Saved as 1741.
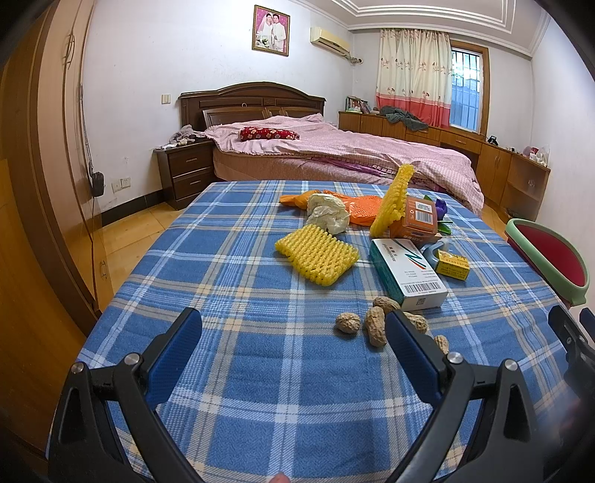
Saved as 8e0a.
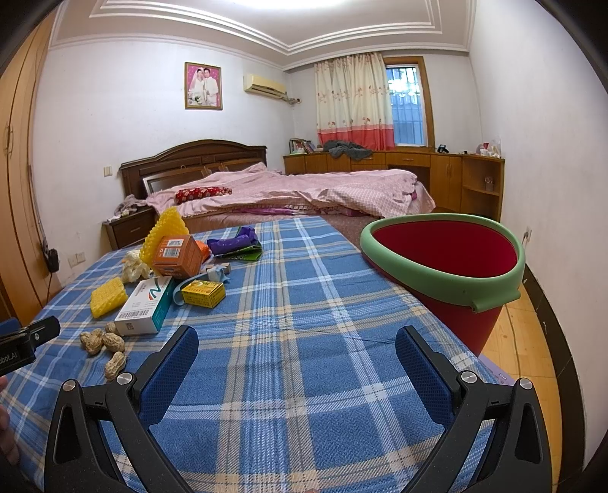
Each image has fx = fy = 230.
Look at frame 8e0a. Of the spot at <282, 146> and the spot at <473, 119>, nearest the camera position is the spot at <473, 119>.
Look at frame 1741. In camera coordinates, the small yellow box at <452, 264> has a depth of 0.201 m.
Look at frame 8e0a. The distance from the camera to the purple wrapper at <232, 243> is 0.331 m.
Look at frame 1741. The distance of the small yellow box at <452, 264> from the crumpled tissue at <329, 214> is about 0.154 m.
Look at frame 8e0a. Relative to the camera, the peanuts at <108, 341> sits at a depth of 0.153 m.
